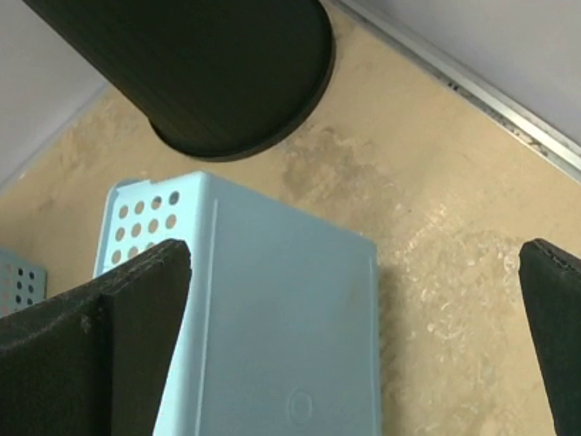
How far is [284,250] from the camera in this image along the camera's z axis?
0.362 metres

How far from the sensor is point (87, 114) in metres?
0.725

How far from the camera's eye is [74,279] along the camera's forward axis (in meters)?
0.640

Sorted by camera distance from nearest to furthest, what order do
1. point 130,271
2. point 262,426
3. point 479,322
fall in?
point 130,271, point 262,426, point 479,322

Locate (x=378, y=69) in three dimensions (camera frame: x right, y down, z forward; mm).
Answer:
(92, -156, 575)

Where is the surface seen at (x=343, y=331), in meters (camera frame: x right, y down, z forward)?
(0.038, 0.079, 0.392)

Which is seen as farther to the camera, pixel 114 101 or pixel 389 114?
pixel 114 101

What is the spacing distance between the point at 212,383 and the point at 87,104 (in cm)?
53.2

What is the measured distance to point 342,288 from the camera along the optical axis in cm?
40.1

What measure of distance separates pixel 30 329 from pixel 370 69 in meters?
0.532

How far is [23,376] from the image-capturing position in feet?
0.270

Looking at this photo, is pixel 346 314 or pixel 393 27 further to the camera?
pixel 393 27

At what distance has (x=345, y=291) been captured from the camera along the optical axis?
1.324 feet

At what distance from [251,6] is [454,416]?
38.0cm

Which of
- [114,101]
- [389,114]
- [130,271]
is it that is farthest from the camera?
[114,101]

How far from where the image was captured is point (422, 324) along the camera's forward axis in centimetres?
47.2

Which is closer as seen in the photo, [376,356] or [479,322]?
[376,356]

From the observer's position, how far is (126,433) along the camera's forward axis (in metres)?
0.116

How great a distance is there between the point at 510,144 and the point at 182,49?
30.0 centimetres

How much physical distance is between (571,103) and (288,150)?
10.99 inches

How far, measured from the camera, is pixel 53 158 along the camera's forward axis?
0.722 meters

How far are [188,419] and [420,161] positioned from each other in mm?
329

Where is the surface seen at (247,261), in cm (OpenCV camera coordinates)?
(-2.5, 2.5, 33.6)
